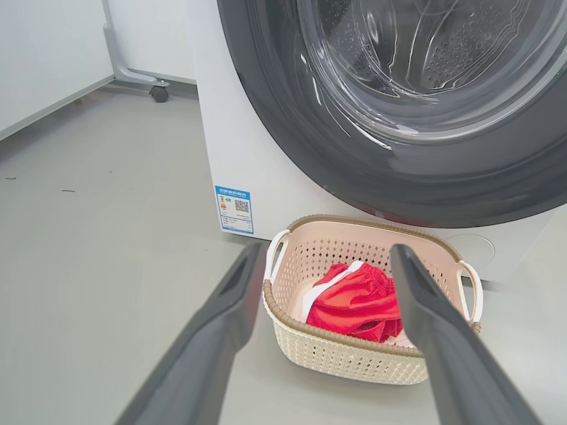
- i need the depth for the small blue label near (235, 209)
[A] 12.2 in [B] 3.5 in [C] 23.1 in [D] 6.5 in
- C
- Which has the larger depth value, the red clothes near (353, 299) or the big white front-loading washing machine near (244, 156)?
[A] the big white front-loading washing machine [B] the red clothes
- A
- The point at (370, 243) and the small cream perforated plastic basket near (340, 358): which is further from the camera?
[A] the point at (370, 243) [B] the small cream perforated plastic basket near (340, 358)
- A
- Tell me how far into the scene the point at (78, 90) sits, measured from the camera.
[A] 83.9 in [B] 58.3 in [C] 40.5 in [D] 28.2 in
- C
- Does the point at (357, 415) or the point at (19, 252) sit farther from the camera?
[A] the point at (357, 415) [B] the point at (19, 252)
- B
